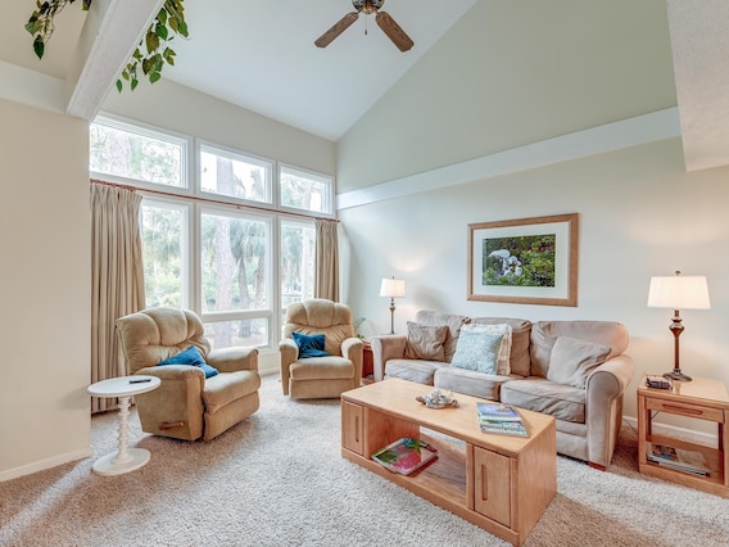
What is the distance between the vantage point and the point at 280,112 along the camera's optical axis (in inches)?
193

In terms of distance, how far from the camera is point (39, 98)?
2.36m

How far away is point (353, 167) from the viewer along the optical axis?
18.4 feet

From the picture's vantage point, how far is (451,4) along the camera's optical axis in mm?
4051

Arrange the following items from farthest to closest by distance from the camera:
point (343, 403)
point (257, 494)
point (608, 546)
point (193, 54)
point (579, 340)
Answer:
point (193, 54) → point (579, 340) → point (343, 403) → point (257, 494) → point (608, 546)

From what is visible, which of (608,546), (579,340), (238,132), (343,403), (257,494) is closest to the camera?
(608,546)

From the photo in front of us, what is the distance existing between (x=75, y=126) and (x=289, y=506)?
2.95 m

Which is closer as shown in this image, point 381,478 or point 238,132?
point 381,478

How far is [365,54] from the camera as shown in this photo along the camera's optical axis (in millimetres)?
4353

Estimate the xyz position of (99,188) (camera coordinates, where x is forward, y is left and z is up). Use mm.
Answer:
(3369, 2558, 822)

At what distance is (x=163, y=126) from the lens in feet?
12.9

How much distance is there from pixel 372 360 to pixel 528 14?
414cm

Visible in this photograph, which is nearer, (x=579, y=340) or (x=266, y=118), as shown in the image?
(x=579, y=340)

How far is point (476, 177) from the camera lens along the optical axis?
428 cm

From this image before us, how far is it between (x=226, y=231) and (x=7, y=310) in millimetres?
2515

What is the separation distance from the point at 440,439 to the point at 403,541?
1134 millimetres

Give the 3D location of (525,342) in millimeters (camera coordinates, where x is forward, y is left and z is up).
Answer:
(3565, -1540, -661)

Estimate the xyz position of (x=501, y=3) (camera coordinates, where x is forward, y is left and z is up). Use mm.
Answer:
(3956, -1454, 2894)

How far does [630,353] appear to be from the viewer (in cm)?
337

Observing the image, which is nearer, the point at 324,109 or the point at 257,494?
the point at 257,494

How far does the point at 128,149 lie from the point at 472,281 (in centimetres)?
407

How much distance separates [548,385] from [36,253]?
3866 mm

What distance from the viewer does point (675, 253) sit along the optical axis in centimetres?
318
